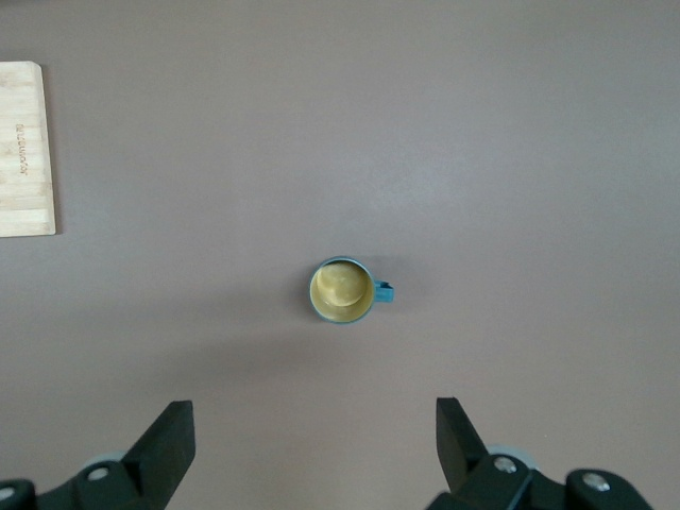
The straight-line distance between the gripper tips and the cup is 42.9 centimetres.
